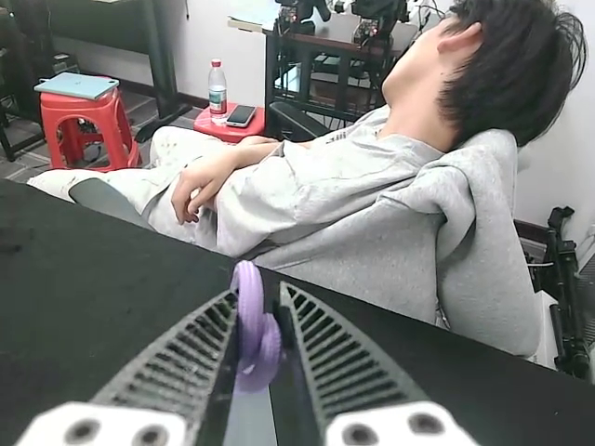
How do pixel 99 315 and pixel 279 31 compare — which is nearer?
pixel 99 315

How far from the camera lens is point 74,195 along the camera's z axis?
0.727m

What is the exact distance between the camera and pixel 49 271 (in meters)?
0.540

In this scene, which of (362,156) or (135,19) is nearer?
(362,156)

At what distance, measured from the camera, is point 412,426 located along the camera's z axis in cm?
7.7

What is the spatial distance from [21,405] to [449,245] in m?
0.492

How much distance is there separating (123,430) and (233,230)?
533 millimetres

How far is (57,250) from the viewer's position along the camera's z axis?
0.568 m

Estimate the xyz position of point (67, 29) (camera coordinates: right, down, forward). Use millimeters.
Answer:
(-1257, -1067, 2368)

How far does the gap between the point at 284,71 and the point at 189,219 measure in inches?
45.44

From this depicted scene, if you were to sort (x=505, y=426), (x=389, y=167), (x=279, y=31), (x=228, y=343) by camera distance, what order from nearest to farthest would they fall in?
(x=228, y=343) < (x=505, y=426) < (x=389, y=167) < (x=279, y=31)

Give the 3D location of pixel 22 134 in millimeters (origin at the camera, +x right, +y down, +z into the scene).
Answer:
(-1405, -446, 2209)

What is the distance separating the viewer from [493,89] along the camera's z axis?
1.859 ft

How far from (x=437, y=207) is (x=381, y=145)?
0.450 ft

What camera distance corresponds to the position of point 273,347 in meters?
0.119

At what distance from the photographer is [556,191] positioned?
156.8cm

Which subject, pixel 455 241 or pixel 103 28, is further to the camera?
pixel 103 28

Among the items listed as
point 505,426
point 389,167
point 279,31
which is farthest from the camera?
point 279,31

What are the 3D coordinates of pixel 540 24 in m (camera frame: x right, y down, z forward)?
(0.329, -0.258, 0.557)

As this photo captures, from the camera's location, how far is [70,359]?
45.0cm

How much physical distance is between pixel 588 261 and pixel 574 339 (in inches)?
11.90

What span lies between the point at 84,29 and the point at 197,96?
691 mm

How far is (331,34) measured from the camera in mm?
1550
